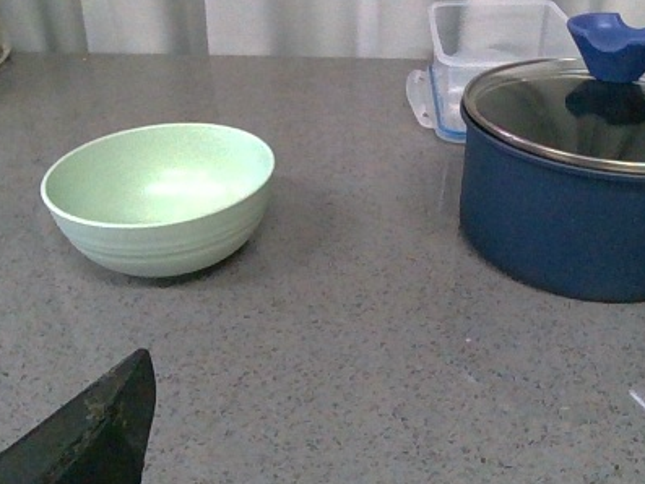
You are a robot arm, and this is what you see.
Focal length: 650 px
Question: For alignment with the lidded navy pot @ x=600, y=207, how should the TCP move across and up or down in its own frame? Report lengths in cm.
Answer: Right 11.6 centimeters, down 8.9 centimeters

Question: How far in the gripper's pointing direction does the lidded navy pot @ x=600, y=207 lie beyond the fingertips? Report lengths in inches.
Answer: 8.5 inches

